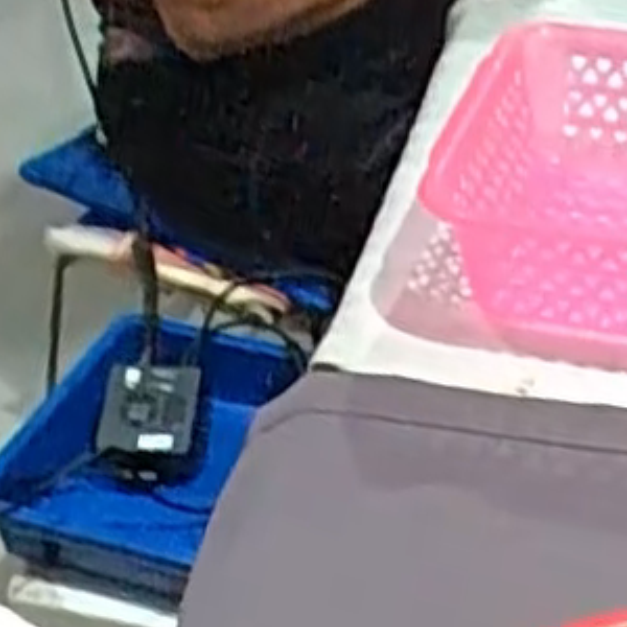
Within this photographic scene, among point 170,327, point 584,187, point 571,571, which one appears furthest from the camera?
point 170,327

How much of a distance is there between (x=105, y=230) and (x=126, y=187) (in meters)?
0.04

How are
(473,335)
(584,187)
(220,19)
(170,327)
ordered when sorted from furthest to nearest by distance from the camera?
(170,327), (220,19), (584,187), (473,335)

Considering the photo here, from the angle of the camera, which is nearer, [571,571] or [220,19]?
[571,571]

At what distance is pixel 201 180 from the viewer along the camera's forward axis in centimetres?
115.4

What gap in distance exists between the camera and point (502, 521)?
0.58m

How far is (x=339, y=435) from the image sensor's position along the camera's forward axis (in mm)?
617

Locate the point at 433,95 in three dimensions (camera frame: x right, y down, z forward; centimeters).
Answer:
(7.7, -13.8, 86.2)

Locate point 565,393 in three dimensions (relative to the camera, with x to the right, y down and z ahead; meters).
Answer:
(0.121, 0.038, 0.630)

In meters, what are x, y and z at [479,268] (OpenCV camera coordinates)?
(0.081, -0.022, 0.651)

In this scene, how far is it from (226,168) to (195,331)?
0.14 metres

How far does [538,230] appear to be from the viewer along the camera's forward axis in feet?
2.03

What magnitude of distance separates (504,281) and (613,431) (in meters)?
0.10

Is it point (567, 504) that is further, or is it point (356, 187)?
point (356, 187)

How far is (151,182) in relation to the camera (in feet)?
3.90

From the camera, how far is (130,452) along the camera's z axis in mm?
1019

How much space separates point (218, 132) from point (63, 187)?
0.18m

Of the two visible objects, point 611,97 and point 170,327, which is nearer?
point 611,97

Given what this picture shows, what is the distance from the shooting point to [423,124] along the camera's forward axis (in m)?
0.86

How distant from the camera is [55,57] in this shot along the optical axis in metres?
2.45

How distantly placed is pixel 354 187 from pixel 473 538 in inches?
20.79

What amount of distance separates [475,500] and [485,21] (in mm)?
488

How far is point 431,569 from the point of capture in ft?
1.98
